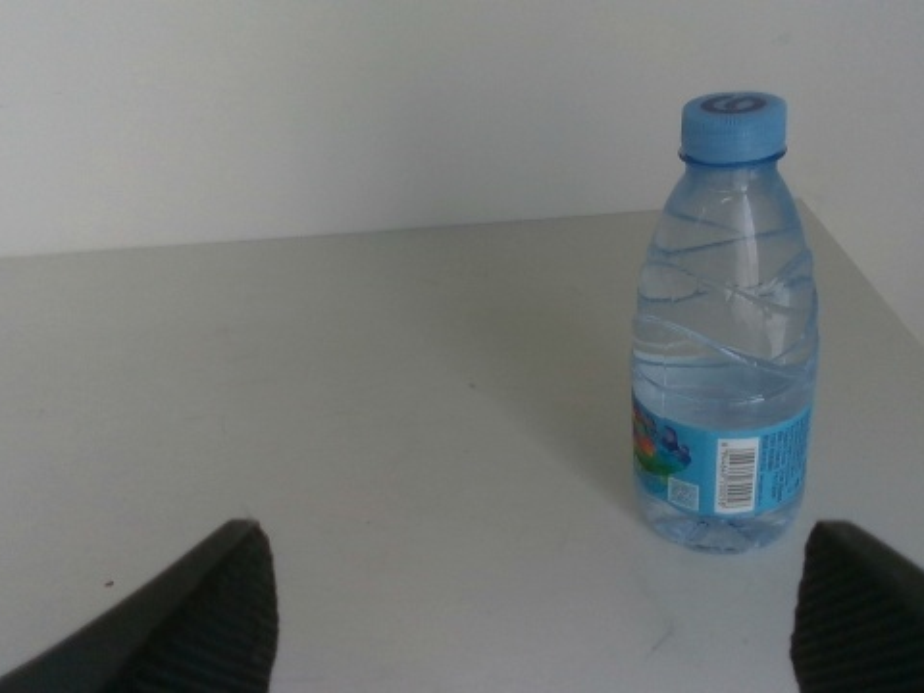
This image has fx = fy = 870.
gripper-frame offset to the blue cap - 6.5 centimetres right, 4.3 centimetres up, 17.0 centimetres forward
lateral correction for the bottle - 7.2 centimetres right
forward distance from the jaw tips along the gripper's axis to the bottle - 17.8 centimetres
